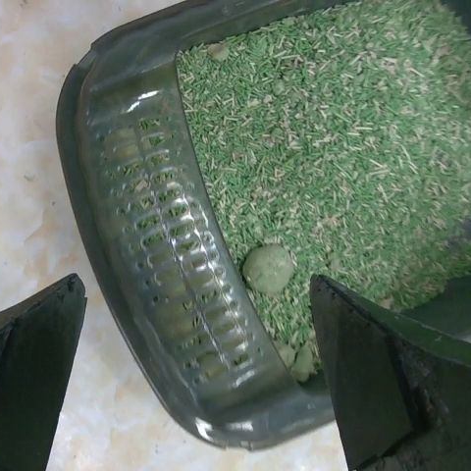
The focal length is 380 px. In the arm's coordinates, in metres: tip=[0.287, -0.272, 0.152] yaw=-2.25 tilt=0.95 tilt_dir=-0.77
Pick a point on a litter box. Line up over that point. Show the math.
Litter box: pixel (200, 343)
Where the gripper would land: (186, 279)
Error right in the picture: about 0.008 m
Error up in the picture: about -0.035 m
Picture right, in the arm's axes = (cos(yaw), sin(yaw)) = (cos(-2.25), sin(-2.25)) = (-0.628, -0.778)
Picture up, in the arm's axes = (-sin(yaw), cos(yaw)) = (0.778, -0.628)
Move = error right * picture right + error up * picture up = 0.008 * (-0.628, -0.778) + (-0.035) * (0.778, -0.628) = (-0.032, 0.016) m
Goal = tip + move = (0.287, -0.272) + (-0.032, 0.016) = (0.255, -0.256) m
Distance to move = sqrt((-0.032)^2 + 0.016^2) = 0.036 m
Lined up already (within 0.02 m)? 0.036 >= 0.02, so no
